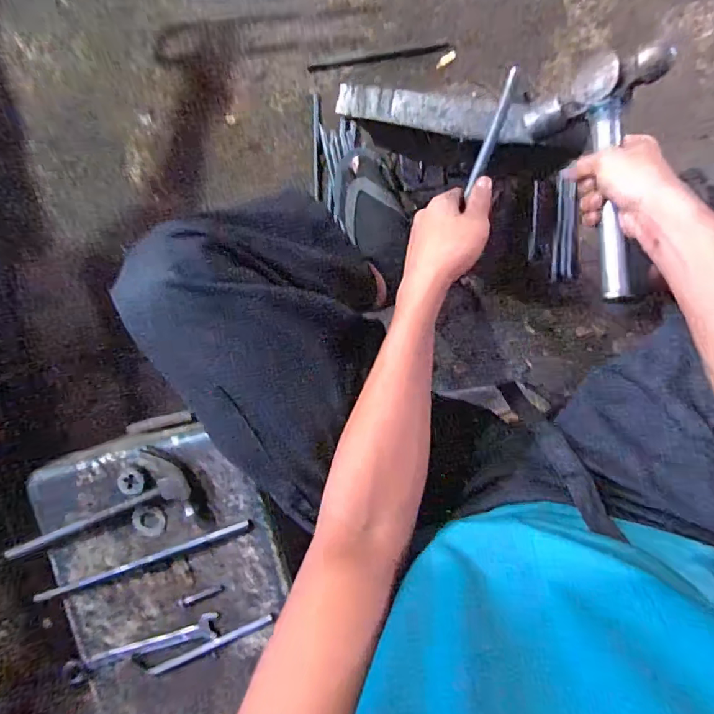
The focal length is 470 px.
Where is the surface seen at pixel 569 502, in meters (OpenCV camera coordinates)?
(0.183, 0.125, 0.401)

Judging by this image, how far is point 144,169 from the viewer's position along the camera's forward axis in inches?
38.17

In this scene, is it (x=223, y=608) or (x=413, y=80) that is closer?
(x=223, y=608)

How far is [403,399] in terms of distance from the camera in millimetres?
398

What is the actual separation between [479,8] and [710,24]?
1.357 ft

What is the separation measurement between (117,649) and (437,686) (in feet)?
1.878

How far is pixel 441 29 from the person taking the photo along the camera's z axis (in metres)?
0.910

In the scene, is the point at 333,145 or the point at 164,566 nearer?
the point at 164,566

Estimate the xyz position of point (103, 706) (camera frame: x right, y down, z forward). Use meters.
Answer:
(-0.351, 0.485, 0.646)

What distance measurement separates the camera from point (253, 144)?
3.124 feet

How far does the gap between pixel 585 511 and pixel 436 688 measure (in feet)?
0.709

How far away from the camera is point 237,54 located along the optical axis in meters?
0.939

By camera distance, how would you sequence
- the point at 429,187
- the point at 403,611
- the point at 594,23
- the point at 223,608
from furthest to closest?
1. the point at 594,23
2. the point at 429,187
3. the point at 223,608
4. the point at 403,611

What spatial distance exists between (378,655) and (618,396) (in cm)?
34.0

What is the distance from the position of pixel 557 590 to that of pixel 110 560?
57.5 cm

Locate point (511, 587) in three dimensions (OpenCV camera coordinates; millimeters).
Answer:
(106, 158, 320)

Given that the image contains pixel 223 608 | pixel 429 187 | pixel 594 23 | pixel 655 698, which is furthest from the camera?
pixel 594 23

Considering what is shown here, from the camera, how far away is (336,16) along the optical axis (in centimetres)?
92.3

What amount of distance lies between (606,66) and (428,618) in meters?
0.517

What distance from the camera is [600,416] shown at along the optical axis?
0.463 meters

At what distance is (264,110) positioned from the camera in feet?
3.088

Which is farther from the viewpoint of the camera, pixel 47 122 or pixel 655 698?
pixel 47 122

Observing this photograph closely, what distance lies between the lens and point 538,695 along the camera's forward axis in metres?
0.244
